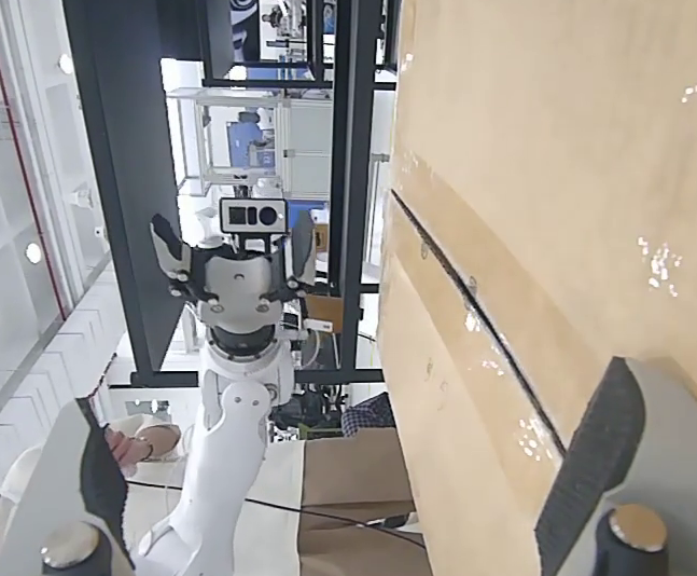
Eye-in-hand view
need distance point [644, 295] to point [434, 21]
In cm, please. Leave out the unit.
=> 17.4
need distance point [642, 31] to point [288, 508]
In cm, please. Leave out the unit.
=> 86.0
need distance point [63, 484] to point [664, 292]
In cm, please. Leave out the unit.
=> 11.5
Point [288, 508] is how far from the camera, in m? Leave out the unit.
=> 0.835
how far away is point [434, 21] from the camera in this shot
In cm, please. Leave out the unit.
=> 23.1
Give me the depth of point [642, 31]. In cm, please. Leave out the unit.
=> 10.5
